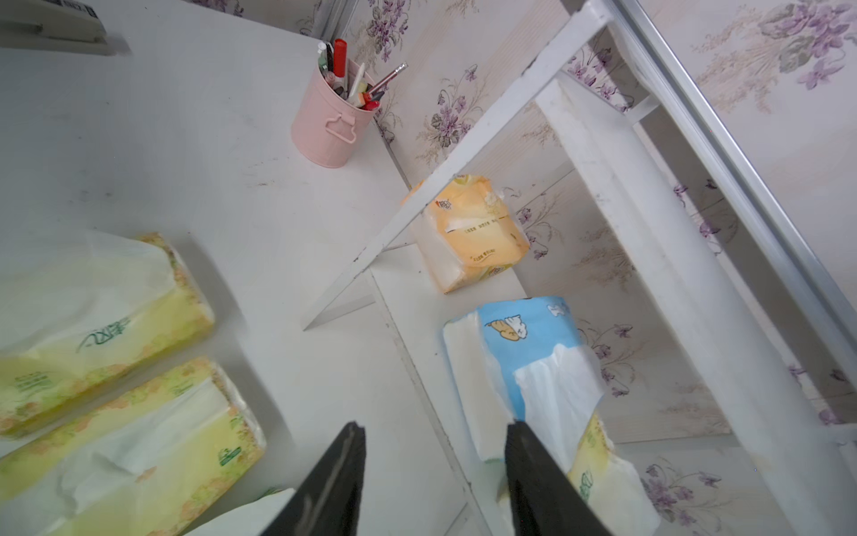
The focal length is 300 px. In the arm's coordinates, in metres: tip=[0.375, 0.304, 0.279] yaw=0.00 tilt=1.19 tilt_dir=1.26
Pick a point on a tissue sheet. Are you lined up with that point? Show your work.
Tissue sheet: at (132, 470)
Spot straight below the gripper: (250, 474)
Offset right in the image ≈ -0.080 m
Offset up in the image ≈ -0.002 m
Image right, in the arm's axes = (cos(yaw), sin(yaw)) = (cos(0.00), sin(0.00)) = (1.000, 0.000)
Image up, in the arm's axes = (-sin(yaw), cos(yaw)) = (0.000, 1.000)
Move = offset right × image right + offset up × image up = -0.080 × (1.000, 0.000) + (-0.002) × (0.000, 1.000) = (-0.080, -0.002) m
Target = tip + move = (0.375, 0.304) + (-0.080, -0.002) = (0.295, 0.302) m
Length of the move = √((-0.080)² + (-0.002)²) = 0.080 m
Lined up (within 0.02 m)? 0.080 ≥ 0.02, so no
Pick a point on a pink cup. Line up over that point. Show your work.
Pink cup: at (328, 125)
Spot straight below the gripper: (250, 474)
Offset right in the image ≈ -0.041 m (measured parallel to the ground, though from here the point appears right of the landing spot)
Offset up in the image ≈ 0.381 m
Image right, in the arm's axes = (cos(yaw), sin(yaw)) = (cos(0.00), sin(0.00)) = (1.000, 0.000)
Image up, in the arm's axes = (-sin(yaw), cos(yaw)) = (0.000, 1.000)
Move = offset right × image right + offset up × image up = -0.041 × (1.000, 0.000) + 0.381 × (0.000, 1.000) = (-0.041, 0.381) m
Target = tip + move = (0.375, 0.304) + (-0.041, 0.381) = (0.334, 0.685) m
Length of the move = √((-0.041)² + 0.381²) = 0.383 m
Lined up before the move (within 0.02 m)? 0.383 ≥ 0.02, so no
